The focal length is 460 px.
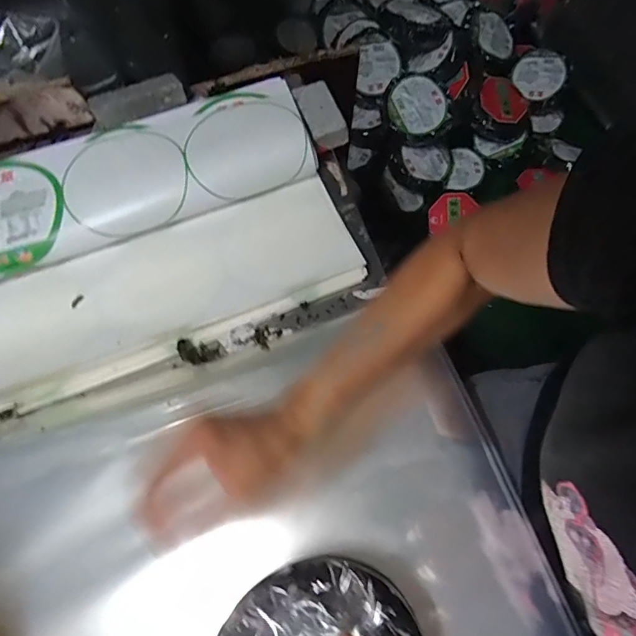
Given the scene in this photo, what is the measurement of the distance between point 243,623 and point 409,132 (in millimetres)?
1171

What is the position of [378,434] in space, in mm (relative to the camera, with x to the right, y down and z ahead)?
(81, 153, 584)

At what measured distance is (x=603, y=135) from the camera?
4.531 feet

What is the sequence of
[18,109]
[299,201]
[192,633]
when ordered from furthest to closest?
[18,109]
[299,201]
[192,633]

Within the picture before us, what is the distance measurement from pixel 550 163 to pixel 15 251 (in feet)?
4.272

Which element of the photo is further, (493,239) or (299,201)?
(299,201)

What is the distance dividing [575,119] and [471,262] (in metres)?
1.347

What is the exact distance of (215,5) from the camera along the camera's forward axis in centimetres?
183.3

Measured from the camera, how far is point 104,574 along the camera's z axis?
1.574ft

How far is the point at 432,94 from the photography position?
1.232m

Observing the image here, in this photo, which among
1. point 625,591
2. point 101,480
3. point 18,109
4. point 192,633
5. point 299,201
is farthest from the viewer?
point 18,109

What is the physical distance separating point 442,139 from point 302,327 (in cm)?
103.3

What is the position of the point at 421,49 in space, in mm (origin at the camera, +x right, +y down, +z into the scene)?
(287, -724, 1275)

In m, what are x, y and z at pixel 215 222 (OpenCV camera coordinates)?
(-0.129, -0.121, 0.619)

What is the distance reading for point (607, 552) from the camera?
26.1 cm

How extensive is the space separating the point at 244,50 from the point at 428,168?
3.583 ft

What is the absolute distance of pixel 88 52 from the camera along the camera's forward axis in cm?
70.4

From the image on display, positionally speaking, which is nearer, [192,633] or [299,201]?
[192,633]

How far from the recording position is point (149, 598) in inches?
18.84

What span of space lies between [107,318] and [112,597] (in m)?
0.316

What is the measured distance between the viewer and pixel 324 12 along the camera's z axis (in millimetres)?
1538

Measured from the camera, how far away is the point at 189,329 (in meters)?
0.582

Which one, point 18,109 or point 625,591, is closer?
point 625,591
